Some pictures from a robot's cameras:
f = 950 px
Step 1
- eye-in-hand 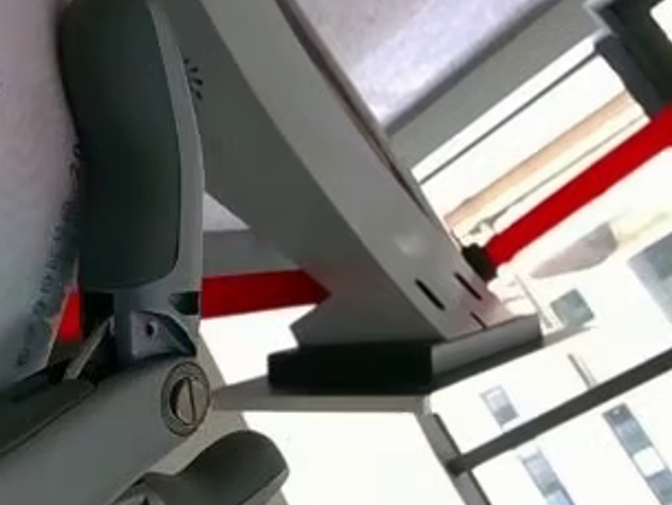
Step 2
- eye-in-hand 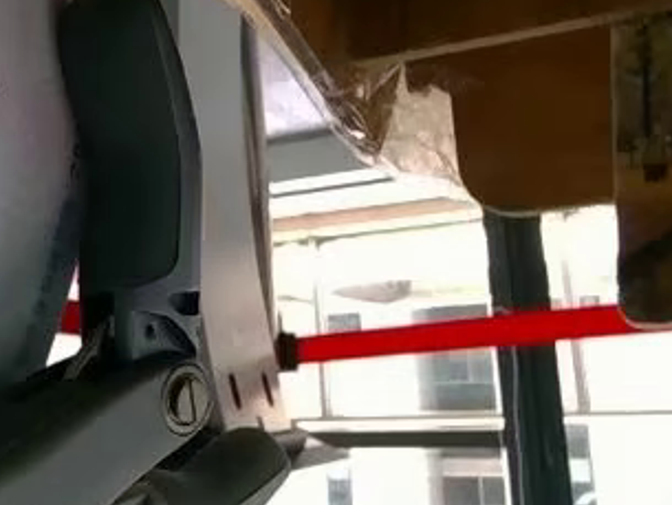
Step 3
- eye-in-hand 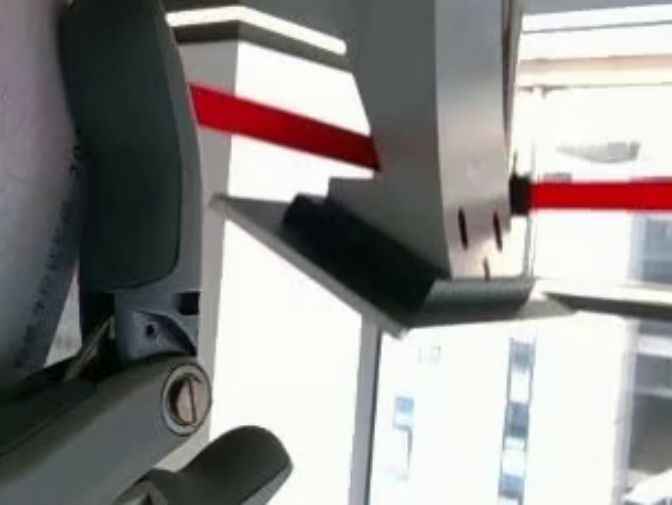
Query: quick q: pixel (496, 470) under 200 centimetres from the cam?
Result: No
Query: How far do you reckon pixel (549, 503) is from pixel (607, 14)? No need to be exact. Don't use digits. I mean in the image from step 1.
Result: One hundred seventy-eight centimetres
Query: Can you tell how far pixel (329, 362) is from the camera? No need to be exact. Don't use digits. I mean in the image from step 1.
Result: One hundred fourteen centimetres
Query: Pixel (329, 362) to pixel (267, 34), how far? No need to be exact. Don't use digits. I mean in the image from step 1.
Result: Forty-nine centimetres
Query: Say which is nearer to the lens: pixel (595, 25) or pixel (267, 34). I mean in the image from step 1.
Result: Pixel (267, 34)
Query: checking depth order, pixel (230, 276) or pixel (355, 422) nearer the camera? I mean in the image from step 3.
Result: Pixel (230, 276)
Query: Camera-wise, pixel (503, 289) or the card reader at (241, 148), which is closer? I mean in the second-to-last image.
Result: The card reader at (241, 148)
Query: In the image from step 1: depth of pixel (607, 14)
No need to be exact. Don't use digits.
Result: Three hundred forty-one centimetres
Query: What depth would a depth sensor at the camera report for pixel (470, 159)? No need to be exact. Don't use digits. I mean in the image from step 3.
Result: One hundred twenty-eight centimetres
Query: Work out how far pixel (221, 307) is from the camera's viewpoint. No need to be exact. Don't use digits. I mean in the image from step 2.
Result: One hundred thirty-one centimetres
